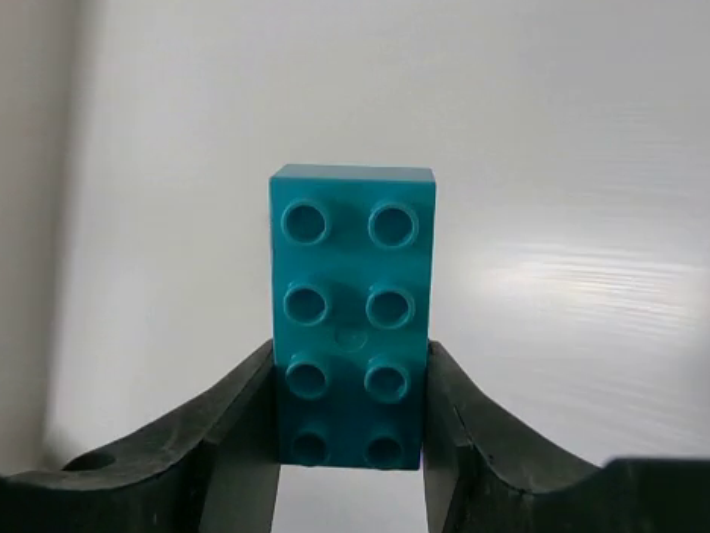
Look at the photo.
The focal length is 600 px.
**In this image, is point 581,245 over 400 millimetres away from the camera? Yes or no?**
no

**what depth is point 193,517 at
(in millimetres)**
about 73 millimetres

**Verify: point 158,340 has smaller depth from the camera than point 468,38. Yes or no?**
no

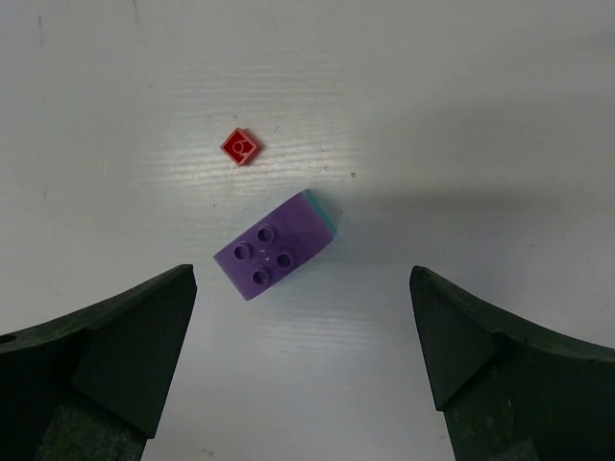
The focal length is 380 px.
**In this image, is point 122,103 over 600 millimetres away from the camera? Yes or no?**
no

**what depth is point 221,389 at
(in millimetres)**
about 256 millimetres

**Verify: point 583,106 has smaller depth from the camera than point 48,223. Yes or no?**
yes

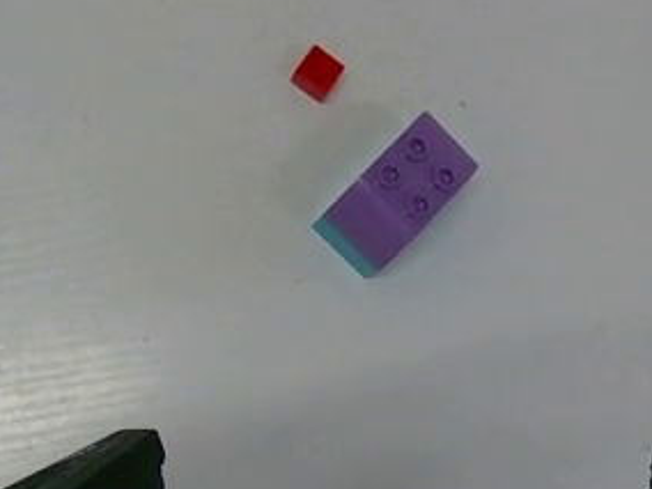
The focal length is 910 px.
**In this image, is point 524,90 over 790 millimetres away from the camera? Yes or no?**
no

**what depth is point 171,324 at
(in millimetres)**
about 360 millimetres

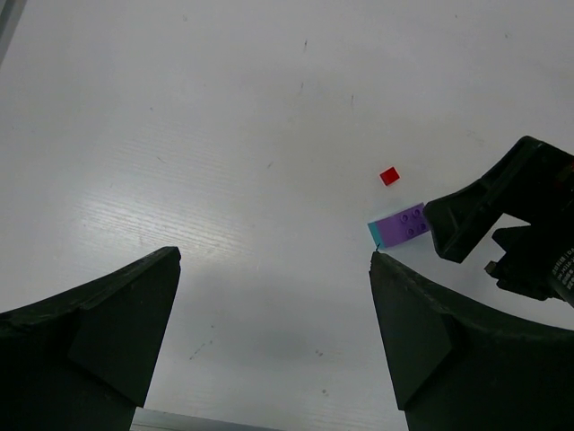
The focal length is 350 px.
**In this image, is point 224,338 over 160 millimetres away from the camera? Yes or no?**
yes

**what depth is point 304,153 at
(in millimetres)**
about 405 millimetres

